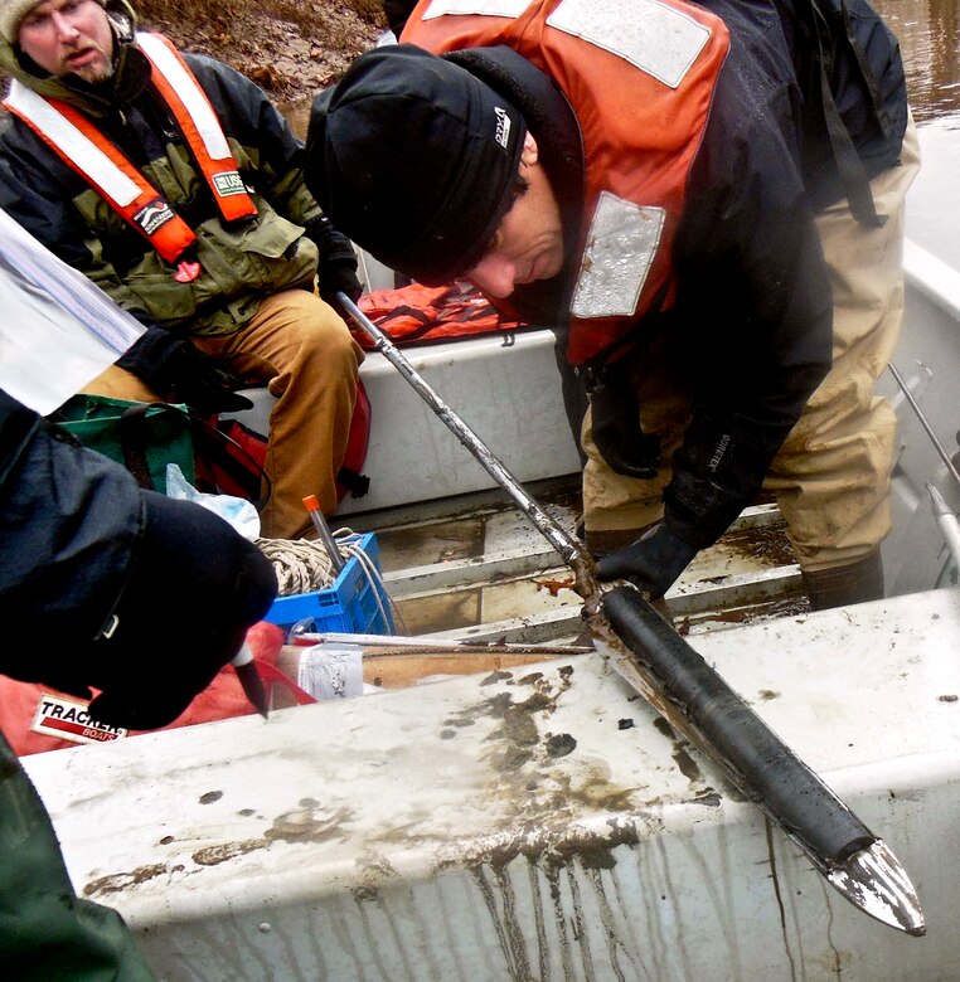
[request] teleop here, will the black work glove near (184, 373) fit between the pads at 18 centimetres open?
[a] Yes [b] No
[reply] a
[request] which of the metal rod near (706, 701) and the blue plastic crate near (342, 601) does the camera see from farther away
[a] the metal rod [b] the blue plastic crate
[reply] b
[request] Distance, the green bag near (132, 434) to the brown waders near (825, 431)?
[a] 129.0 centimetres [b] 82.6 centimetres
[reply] a
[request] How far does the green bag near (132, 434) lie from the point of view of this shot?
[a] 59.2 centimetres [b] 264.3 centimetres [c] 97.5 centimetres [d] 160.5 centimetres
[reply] b
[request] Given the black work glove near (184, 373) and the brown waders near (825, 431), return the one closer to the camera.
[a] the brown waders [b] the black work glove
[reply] a
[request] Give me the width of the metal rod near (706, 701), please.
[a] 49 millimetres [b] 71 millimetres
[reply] b
